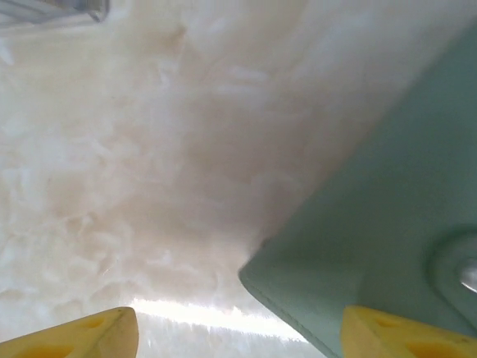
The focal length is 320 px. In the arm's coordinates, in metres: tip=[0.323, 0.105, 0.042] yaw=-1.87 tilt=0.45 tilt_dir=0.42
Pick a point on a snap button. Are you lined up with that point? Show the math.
Snap button: pixel (475, 276)
Where the gripper would land: (265, 283)
Gap right in the picture ≈ 0.067 m
Gap up in the picture ≈ 0.011 m
Picture right, in the arm's axes = (cos(yaw), sin(yaw)) = (cos(-1.87), sin(-1.87)) = (-0.295, -0.956)
Picture up, in the arm's axes = (-sin(yaw), cos(yaw)) = (0.956, -0.295)
Move = gap right · picture right + gap up · picture up = 0.067 · (-0.295, -0.956) + 0.011 · (0.956, -0.295) = (-0.009, -0.067) m
Goal = tip + move = (0.323, 0.105) + (-0.009, -0.067) = (0.314, 0.038) m
Distance to move = √((-0.009)² + (-0.067)²) = 0.068 m
Lined up (within 0.02 m)? 0.068 ≥ 0.02, so no
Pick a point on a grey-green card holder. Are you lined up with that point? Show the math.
Grey-green card holder: pixel (386, 213)
Where the gripper would land: (265, 283)
Gap right in the picture ≈ 0.041 m
Gap up in the picture ≈ 0.028 m
Picture right, in the arm's axes = (cos(yaw), sin(yaw)) = (cos(-1.87), sin(-1.87)) = (-0.295, -0.956)
Picture up, in the arm's axes = (-sin(yaw), cos(yaw)) = (0.956, -0.295)
Move = gap right · picture right + gap up · picture up = 0.041 · (-0.295, -0.956) + 0.028 · (0.956, -0.295) = (0.015, -0.047) m
Goal = tip + move = (0.323, 0.105) + (0.015, -0.047) = (0.338, 0.058) m
Distance to move = √(0.015² + (-0.047)²) = 0.049 m
Lined up (within 0.02 m)? 0.049 ≥ 0.02, so no
